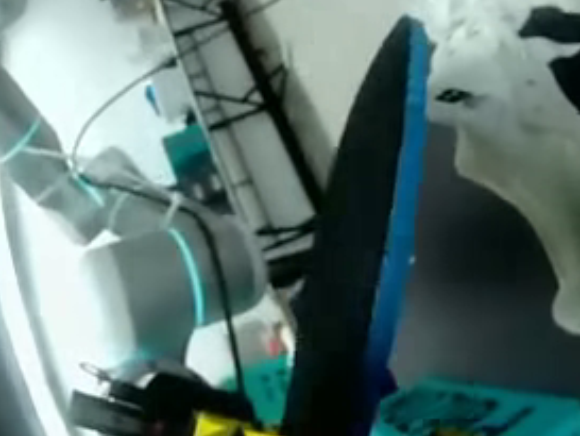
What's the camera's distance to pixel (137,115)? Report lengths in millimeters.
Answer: roughly 3277 millimeters
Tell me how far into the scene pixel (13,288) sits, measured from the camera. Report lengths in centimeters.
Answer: roughly 281.9 centimeters
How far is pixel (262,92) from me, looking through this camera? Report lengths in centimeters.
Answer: roughly 353.3 centimeters
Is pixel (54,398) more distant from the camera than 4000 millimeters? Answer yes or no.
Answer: no
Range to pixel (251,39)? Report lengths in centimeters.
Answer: roughly 365.6 centimeters
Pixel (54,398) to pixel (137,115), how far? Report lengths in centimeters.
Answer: roughly 219.7 centimeters
